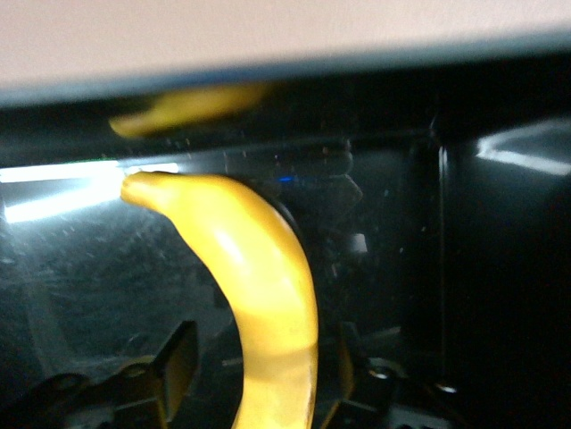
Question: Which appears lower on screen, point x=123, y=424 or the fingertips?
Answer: point x=123, y=424

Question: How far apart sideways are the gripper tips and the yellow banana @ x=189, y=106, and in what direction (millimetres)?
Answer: left by 15 millimetres

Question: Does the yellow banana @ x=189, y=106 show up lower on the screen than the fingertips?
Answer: no

